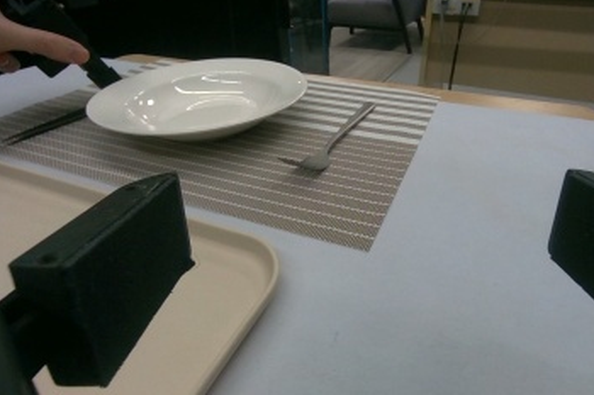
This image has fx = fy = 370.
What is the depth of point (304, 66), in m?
1.88
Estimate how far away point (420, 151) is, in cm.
33.9
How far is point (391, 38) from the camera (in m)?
3.75
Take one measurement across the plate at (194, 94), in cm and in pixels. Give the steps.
Actual size ≈ 20.4 cm
Opposite edges: (87, 112), (306, 88)
Size in the image = √((306 - 87)² + (112 - 88)²) = 220 px
